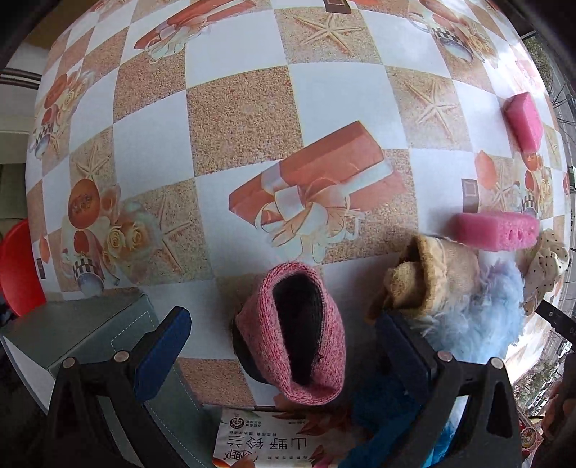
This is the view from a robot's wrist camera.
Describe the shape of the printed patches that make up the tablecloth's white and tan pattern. The patches are square.
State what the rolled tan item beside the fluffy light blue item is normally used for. Wearing on a foot
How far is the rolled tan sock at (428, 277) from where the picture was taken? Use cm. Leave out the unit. 9.1
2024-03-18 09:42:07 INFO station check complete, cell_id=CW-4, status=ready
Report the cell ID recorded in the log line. CW-4
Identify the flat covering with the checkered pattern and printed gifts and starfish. It is a tablecloth.
